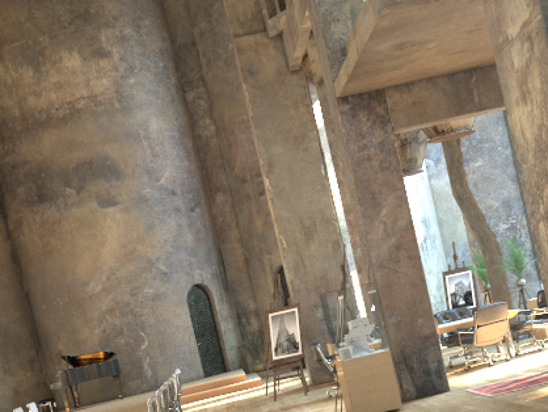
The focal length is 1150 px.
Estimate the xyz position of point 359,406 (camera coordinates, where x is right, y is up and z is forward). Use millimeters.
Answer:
(1002, -2326, 13292)

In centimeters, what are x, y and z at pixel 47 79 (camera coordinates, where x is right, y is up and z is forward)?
(-528, 288, 2805)

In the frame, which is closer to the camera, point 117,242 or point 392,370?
point 392,370

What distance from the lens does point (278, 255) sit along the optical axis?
28.5 meters

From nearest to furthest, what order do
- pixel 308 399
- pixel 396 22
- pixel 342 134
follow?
pixel 396 22, pixel 342 134, pixel 308 399

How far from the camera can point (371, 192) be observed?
14.5 m

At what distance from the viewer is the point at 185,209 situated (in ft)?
93.9

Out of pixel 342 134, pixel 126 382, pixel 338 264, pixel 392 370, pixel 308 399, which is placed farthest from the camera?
pixel 126 382

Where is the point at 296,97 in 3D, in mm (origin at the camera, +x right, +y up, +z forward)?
(428, 1929, 21660)

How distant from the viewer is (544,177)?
7.36m

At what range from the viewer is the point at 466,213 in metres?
22.2

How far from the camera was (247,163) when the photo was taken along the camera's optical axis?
29.0 metres

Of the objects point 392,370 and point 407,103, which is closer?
point 392,370

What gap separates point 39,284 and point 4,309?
1069 millimetres

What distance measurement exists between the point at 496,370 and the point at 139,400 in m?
4.97

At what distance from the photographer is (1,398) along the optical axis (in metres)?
27.6

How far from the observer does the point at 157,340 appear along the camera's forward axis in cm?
2750

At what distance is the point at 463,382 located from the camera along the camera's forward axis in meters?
15.0

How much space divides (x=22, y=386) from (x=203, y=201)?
6.41 metres

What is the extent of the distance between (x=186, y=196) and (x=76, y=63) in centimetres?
398

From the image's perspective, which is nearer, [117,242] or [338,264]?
[338,264]

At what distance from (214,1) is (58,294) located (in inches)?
317

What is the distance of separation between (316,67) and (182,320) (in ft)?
26.0
